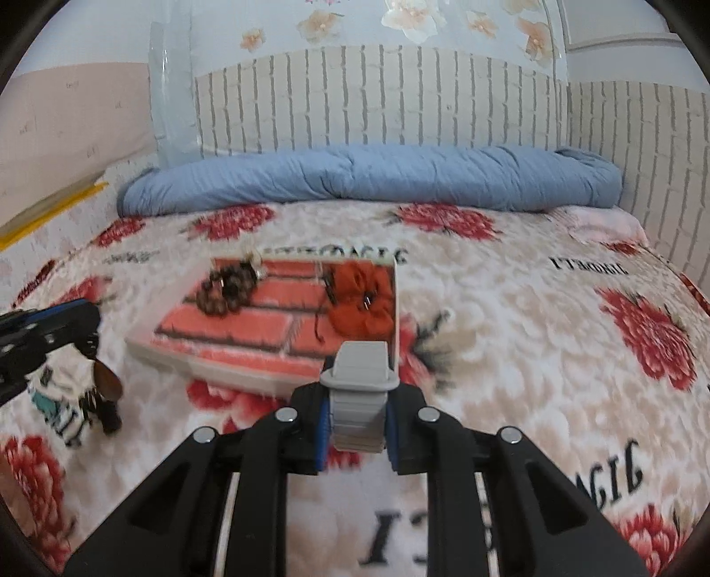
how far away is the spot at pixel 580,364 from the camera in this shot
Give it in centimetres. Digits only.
24

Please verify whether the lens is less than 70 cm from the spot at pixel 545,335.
yes

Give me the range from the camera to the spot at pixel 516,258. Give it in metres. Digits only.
0.46

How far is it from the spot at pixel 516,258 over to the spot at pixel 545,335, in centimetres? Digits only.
22

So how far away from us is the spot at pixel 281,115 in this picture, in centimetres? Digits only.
100

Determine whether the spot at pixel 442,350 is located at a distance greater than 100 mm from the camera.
yes

